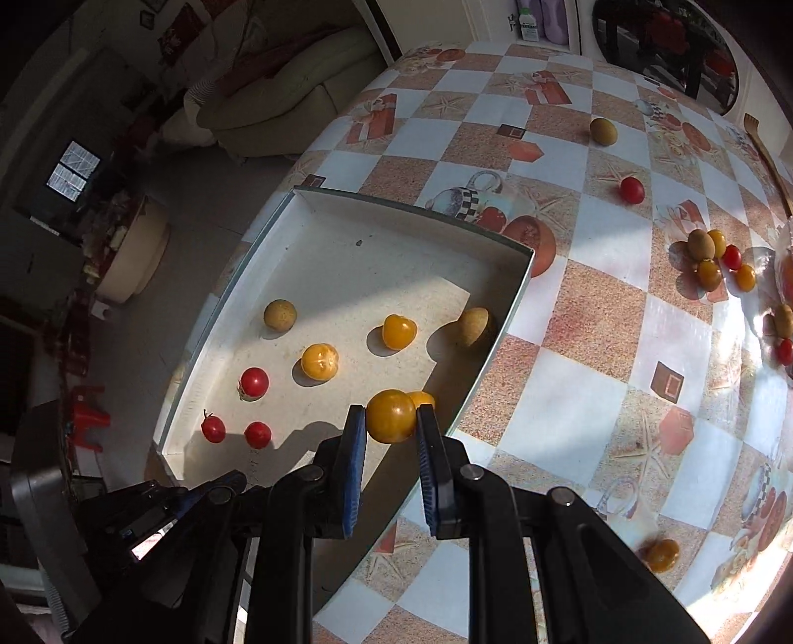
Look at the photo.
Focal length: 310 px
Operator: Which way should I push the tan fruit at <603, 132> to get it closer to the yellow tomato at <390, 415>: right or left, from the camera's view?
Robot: left
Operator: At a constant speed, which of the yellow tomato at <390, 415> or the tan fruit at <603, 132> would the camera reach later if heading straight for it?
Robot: the tan fruit
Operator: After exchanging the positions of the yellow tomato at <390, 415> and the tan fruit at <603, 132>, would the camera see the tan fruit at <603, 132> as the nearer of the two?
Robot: yes
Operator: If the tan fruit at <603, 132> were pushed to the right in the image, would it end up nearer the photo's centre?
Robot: no
